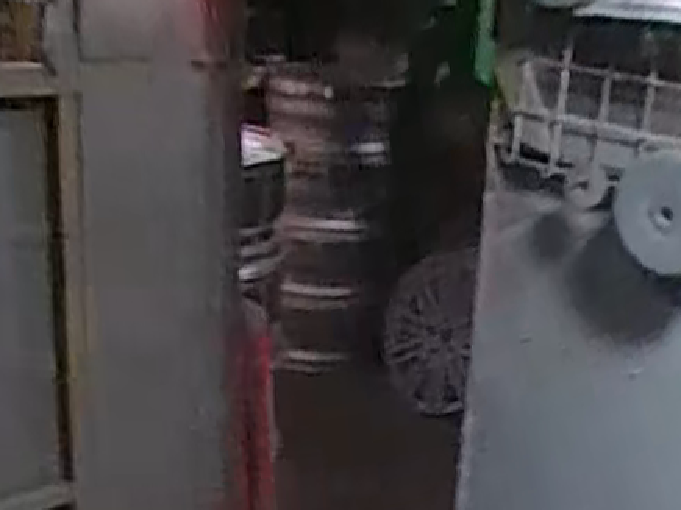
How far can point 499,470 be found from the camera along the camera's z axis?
1.327m

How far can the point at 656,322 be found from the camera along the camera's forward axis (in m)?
1.167

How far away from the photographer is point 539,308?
1247mm

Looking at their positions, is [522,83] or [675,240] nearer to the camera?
[675,240]

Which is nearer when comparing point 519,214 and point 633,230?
point 633,230

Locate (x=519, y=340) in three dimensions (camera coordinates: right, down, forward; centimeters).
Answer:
(20.2, 9.7, 124.9)

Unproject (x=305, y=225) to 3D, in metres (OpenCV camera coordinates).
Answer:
(-0.088, -0.077, 2.992)

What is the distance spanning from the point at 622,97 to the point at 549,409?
37.8 centimetres

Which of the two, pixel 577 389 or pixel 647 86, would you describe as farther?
pixel 577 389

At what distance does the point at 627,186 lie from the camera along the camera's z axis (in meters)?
1.087

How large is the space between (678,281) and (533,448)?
0.996 ft

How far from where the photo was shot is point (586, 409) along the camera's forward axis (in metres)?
1.272

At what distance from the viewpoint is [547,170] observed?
1.205m

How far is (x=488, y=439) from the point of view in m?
1.314

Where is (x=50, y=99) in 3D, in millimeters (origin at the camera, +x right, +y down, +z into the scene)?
(-323, -174, 1333)

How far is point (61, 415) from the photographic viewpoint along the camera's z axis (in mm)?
1543

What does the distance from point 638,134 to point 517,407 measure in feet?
1.192

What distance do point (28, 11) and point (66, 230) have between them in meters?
0.363

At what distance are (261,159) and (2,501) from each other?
1030 millimetres

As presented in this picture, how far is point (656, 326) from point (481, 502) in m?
0.332

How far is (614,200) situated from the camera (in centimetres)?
111.2
